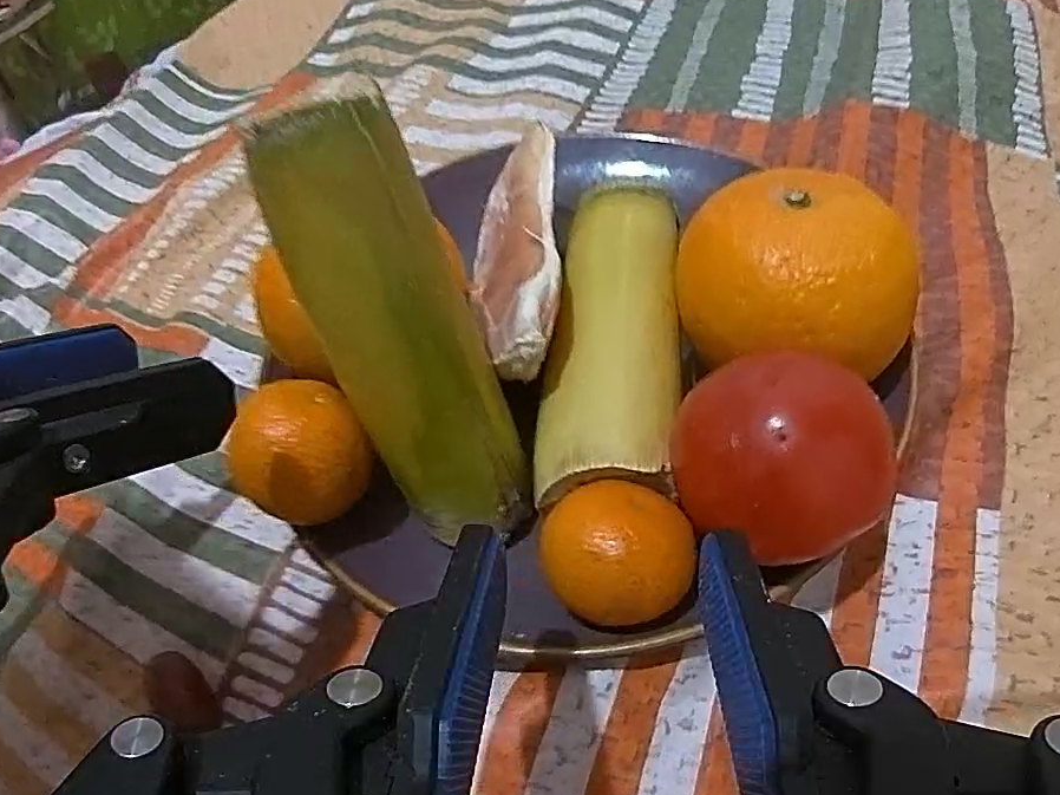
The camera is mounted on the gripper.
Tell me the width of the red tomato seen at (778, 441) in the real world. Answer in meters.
Around 0.048 meters across.
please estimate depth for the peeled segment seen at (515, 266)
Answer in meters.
I'd estimate 0.192 meters.
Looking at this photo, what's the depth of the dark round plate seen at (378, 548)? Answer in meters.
0.176 meters or so.
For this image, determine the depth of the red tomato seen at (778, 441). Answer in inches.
That's 5.6 inches.
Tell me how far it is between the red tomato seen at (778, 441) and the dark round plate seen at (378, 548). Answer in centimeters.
Roughly 10.2 centimeters.
